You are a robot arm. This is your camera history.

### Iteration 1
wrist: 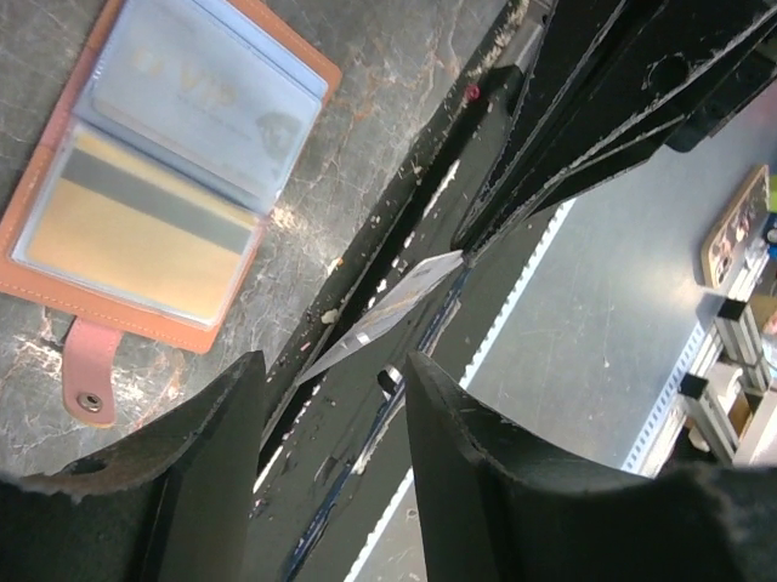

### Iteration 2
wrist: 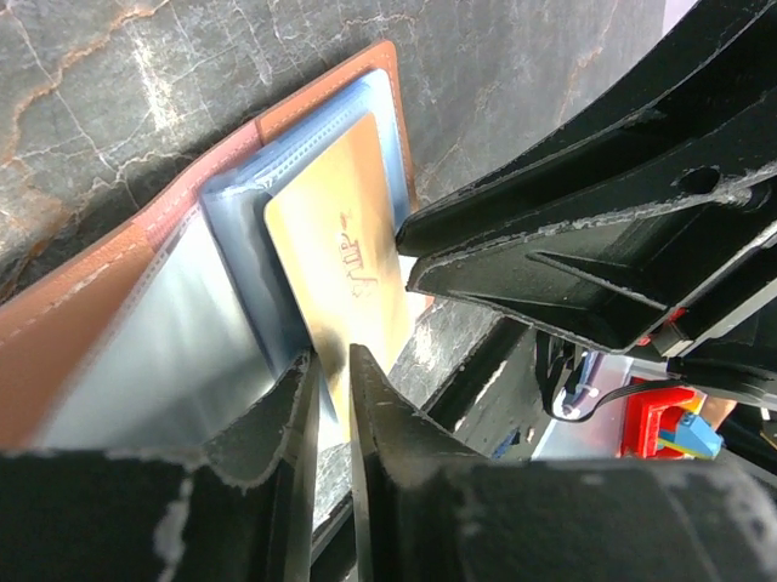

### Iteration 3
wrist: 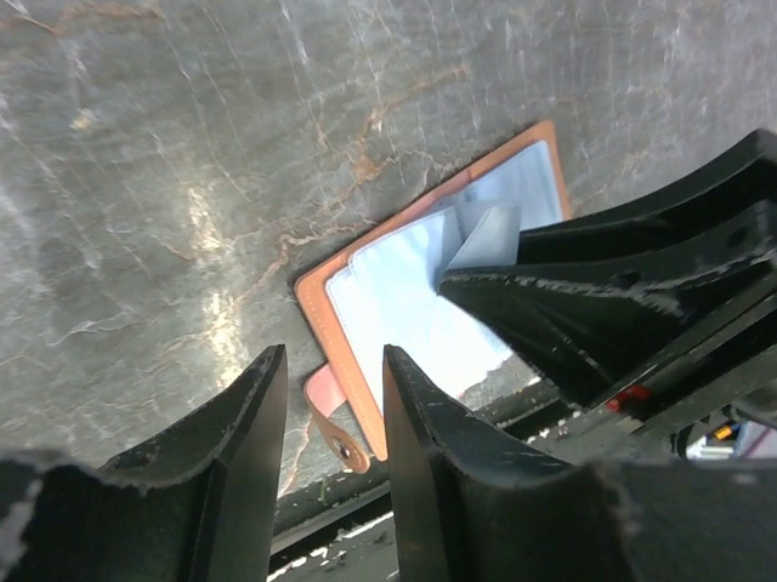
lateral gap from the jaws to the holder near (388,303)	2.3 cm right
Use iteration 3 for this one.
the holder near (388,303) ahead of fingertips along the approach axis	6.0 cm
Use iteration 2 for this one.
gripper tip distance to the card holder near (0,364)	8.2 cm
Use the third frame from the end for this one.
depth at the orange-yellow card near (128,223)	22.1 cm
